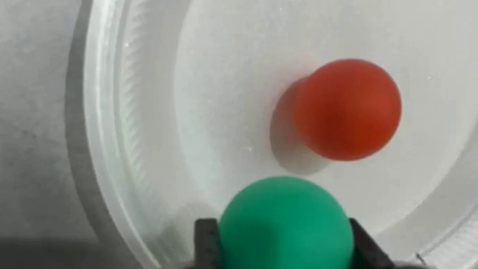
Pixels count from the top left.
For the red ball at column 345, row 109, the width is 0.04 m.
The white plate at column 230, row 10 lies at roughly 0.20 m from the camera.
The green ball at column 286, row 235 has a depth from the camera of 0.14 m.
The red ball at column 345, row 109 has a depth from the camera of 0.18 m.
